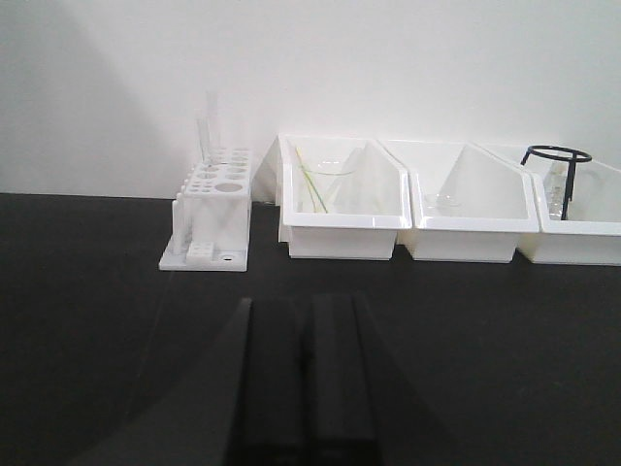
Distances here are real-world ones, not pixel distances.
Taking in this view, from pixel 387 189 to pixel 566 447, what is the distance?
1.158 feet

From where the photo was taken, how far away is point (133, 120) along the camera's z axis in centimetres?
72.3

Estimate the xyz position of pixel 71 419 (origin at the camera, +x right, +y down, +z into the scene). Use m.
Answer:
(-0.158, 0.144, 0.333)

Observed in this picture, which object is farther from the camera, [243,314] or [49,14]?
[49,14]

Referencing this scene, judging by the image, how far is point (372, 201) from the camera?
0.669 m

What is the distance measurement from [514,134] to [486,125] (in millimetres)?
52

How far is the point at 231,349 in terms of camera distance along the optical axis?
3.58 inches

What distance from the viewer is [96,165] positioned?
0.742 meters

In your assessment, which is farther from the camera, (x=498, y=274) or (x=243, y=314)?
(x=498, y=274)

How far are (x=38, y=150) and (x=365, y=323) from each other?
0.755 metres

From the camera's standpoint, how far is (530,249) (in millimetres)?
623

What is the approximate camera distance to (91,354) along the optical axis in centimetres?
39.9

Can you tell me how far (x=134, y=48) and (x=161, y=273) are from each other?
1.140 feet

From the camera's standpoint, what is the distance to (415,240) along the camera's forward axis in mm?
594

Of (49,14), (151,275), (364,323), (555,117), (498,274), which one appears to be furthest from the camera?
(555,117)

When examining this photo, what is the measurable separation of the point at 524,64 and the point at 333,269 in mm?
457

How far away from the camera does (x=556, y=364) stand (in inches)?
16.88

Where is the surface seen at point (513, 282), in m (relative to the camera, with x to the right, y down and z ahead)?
(0.253, 0.083, 0.571)

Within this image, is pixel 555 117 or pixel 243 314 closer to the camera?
pixel 243 314

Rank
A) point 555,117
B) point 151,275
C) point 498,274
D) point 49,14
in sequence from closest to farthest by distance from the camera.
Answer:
point 151,275 → point 498,274 → point 49,14 → point 555,117

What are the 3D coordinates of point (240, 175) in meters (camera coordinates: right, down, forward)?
(-0.073, -0.045, 0.580)

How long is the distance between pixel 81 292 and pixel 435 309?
363 millimetres

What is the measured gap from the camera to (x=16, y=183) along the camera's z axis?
0.739 m
